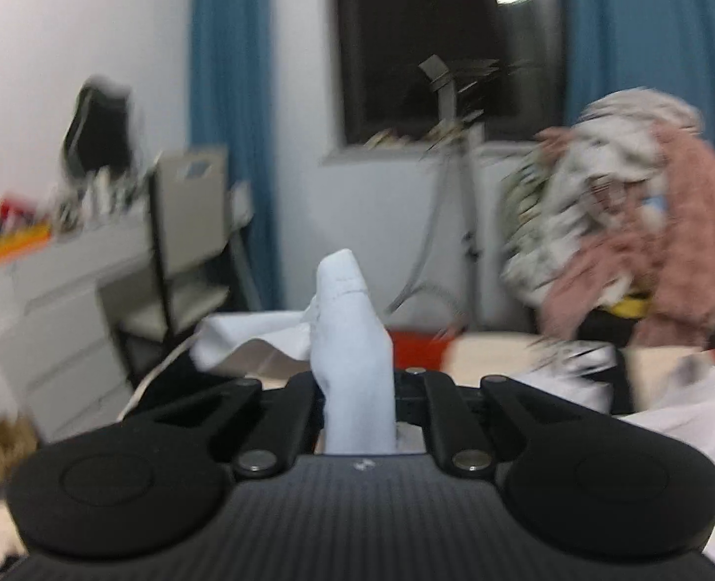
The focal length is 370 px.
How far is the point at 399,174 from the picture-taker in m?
1.471

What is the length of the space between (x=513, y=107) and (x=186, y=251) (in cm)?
139.5

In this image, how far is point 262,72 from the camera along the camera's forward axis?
142.4cm

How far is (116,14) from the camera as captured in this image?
982 millimetres

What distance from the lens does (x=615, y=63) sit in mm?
913

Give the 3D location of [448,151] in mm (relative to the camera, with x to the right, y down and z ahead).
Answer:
(309, -473, 1165)

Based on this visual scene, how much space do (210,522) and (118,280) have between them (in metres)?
1.315

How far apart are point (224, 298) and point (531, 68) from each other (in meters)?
1.568

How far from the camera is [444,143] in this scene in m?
1.143

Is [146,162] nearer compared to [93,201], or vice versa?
[93,201]

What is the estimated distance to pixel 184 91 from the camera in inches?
58.62

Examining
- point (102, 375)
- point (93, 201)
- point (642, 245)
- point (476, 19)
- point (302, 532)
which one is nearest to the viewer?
point (302, 532)

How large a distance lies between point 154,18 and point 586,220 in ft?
6.448

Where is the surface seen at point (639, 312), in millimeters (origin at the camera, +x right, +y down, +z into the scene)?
(720, 70, 740)

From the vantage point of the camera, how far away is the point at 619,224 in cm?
78.7

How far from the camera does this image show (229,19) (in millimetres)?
1302
